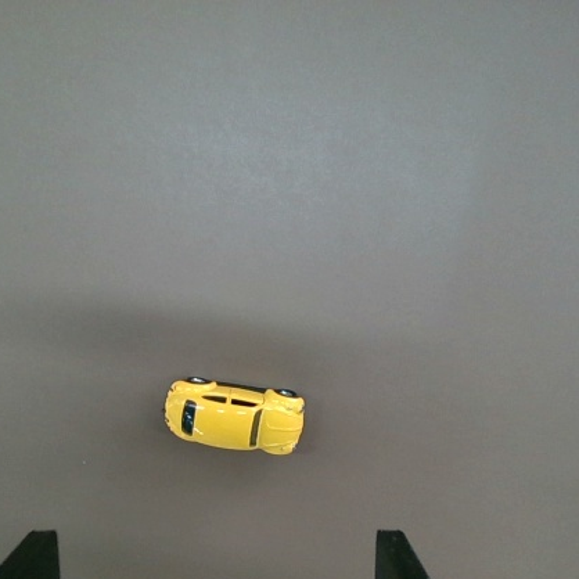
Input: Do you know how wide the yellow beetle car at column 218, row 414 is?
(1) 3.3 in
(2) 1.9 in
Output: 2
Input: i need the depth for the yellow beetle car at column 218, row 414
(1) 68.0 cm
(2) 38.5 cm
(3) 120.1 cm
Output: 2
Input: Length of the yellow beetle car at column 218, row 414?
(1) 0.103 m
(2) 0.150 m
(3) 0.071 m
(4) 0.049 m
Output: 1
